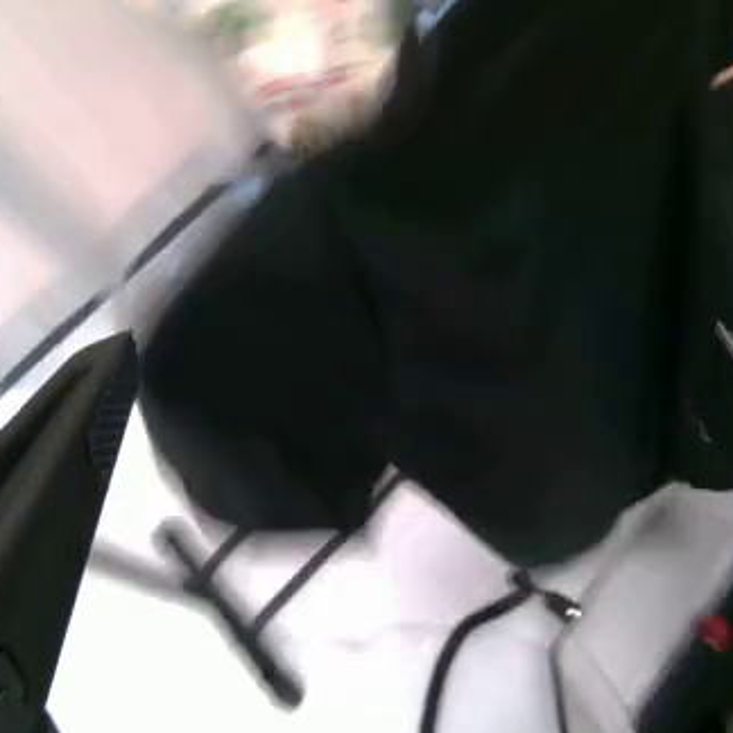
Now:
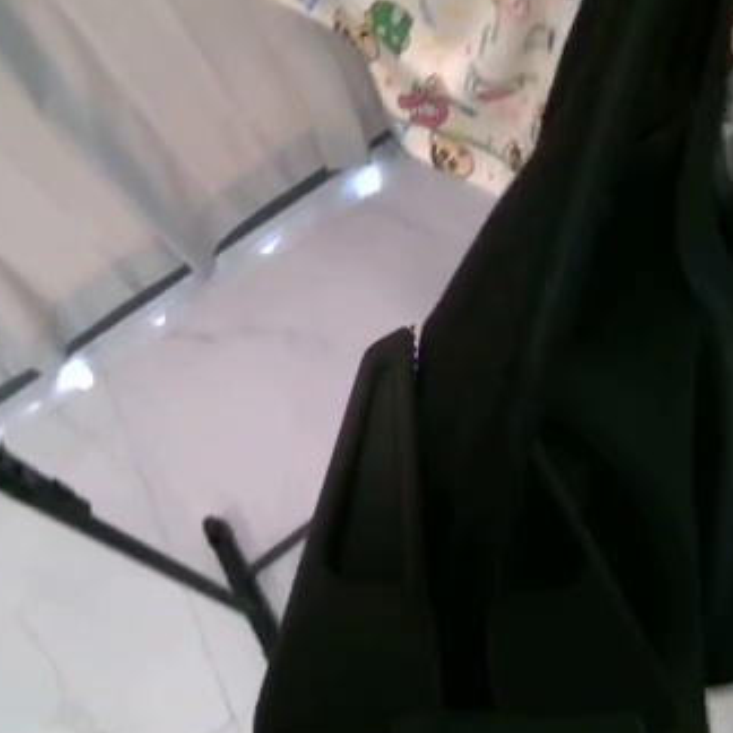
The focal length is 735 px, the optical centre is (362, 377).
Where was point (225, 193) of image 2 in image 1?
[128, 214]
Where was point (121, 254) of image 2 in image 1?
[31, 293]
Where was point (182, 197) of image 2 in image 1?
[83, 228]
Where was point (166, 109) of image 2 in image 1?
[52, 144]
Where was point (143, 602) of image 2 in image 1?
[109, 620]
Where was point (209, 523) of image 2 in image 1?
[164, 531]
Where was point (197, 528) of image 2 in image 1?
[150, 539]
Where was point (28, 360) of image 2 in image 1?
out of view
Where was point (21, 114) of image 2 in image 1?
out of view
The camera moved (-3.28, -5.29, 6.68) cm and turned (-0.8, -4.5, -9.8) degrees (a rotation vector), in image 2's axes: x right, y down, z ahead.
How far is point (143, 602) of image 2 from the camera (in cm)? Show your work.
In image 1: (109, 620)
Lens distortion: small
With the camera's turn undone = (109, 620) rotated by (0.8, 4.5, 9.8) degrees = (137, 562)
Disparity in y = 562 - 602 = -40 px
Pixels from centre = 562 - 377 = 185 px
Depth = (focal length * move down - pixels from centre * move ahead) / disparity = (735 * (-5.29) - 185 * 6.68) / (-40) = (-3888.15 - 1235.8) / (-40) = -5123.95 / (-40) = 128.1 cm
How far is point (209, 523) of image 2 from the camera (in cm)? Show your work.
In image 1: (164, 531)
Lens distortion: small
With the camera's turn undone = (164, 531) rotated by (0.8, 4.5, 9.8) degrees = (203, 487)
Disparity in y = 487 - 523 = -36 px
Pixels from centre = 487 - 377 = 110 px
Depth = (focal length * move down - pixels from centre * move ahead) / disparity = (735 * (-5.29) - 110 * 6.68) / (-36) = (-3888.15 - 734.8) / (-36) = -4622.95 / (-36) = 128.4 cm
